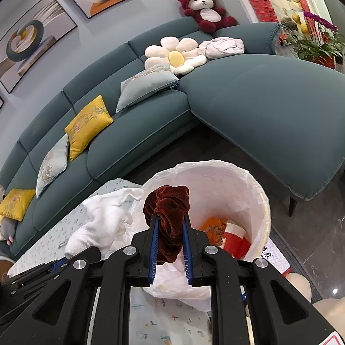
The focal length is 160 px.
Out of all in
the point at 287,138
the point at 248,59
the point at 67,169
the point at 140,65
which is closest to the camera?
the point at 287,138

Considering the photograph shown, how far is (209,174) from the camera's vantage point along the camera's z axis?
12.94 inches

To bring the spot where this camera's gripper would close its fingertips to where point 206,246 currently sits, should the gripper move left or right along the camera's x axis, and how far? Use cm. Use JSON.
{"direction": "right", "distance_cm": 2.0}

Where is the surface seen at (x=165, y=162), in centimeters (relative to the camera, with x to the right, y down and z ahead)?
(-5.1, -7.3, 114.6)

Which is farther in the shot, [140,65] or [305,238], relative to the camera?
[140,65]

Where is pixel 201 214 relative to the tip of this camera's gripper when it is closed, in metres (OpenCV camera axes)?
(0.079, 0.069, 0.294)

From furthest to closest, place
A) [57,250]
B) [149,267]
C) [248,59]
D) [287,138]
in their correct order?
[248,59]
[57,250]
[287,138]
[149,267]

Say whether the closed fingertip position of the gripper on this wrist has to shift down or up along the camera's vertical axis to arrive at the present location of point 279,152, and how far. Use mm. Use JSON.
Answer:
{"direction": "up", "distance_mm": 98}

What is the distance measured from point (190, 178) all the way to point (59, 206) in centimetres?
94.5

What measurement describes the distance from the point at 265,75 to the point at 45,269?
85.2 centimetres

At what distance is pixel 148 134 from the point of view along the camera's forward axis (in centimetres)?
85.2

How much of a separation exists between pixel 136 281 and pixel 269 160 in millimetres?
454

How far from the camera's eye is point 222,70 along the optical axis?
751 mm

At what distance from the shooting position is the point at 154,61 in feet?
3.51

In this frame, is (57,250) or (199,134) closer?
(57,250)

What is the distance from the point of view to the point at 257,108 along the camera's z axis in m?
0.44

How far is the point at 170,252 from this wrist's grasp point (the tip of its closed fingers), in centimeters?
2.3

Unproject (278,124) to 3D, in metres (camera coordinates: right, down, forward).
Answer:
(0.294, -0.137, 0.377)

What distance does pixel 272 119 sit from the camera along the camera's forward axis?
0.39 metres

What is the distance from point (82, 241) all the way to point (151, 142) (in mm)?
777

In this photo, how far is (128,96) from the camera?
911 mm

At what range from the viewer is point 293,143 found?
0.33m

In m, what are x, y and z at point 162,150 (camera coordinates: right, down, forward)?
(-0.075, -0.167, 1.236)

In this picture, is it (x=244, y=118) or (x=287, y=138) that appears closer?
(x=287, y=138)

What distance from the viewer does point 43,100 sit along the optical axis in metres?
1.11

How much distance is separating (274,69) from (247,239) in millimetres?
712

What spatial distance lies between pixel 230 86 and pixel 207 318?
792 millimetres
